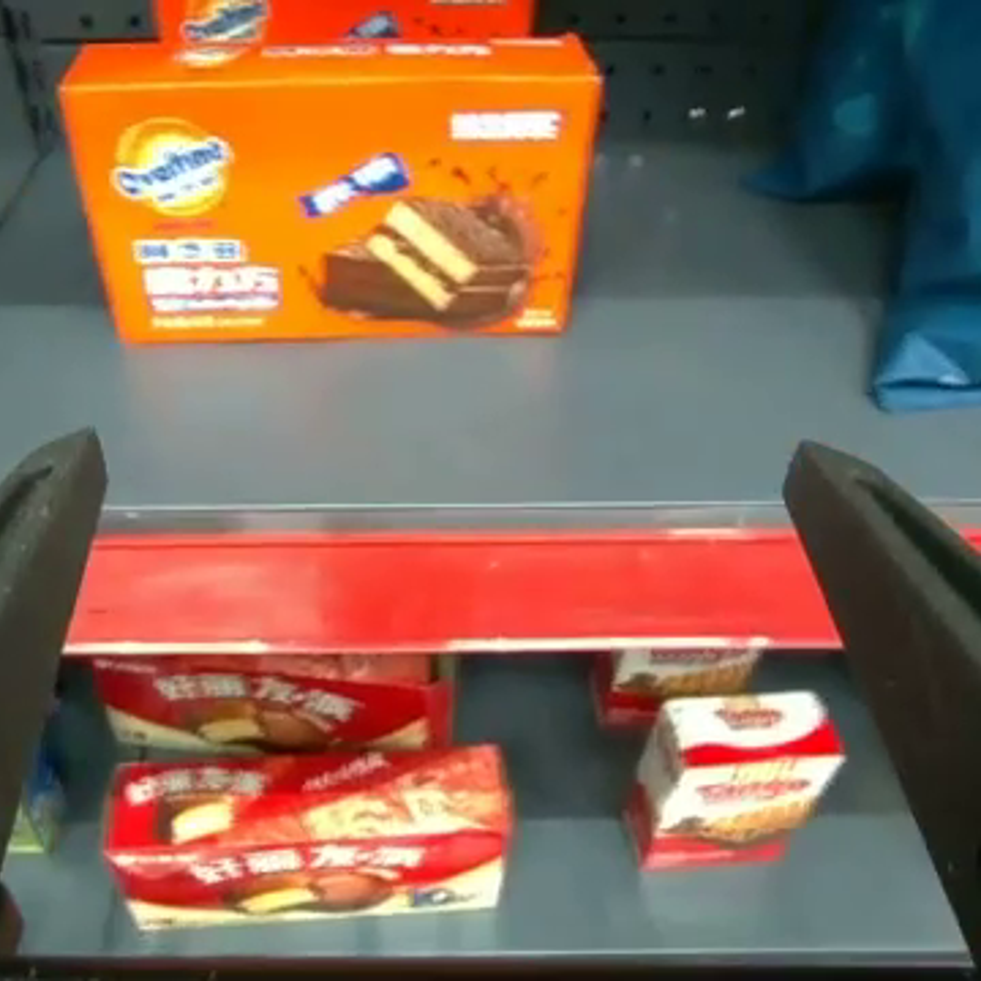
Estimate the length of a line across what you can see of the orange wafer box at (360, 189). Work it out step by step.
True size ~ 17.9 cm
Edge pixels: (84, 193), (585, 187)
Size in the image = sqrt((585 - 84)**2 + (193 - 187)**2) = 501 px
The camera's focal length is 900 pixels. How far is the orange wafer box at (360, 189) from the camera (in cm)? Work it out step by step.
Depth = focal length * true size / size in the image = 900 * 17.9 / 501 = 32.2 cm
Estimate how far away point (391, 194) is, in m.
0.322
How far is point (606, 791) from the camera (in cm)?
65.1
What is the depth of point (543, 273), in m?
0.353
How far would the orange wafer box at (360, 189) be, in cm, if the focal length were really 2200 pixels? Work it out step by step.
Depth = focal length * true size / size in the image = 2200 * 17.9 / 501 = 78.6 cm
